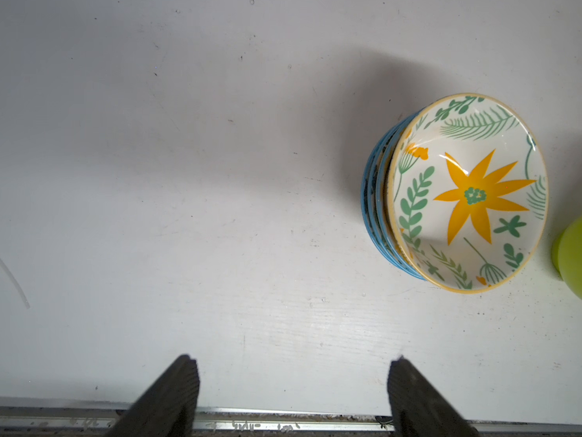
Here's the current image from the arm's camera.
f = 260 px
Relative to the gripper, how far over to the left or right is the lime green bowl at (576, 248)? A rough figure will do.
right: 280 millimeters

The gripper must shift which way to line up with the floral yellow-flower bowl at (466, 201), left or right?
right

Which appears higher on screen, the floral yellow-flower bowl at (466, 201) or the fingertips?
the floral yellow-flower bowl at (466, 201)

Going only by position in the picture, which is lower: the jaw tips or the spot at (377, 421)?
the spot at (377, 421)

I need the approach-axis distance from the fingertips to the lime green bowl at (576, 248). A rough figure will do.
160 millimeters

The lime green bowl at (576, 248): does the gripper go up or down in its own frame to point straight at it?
down

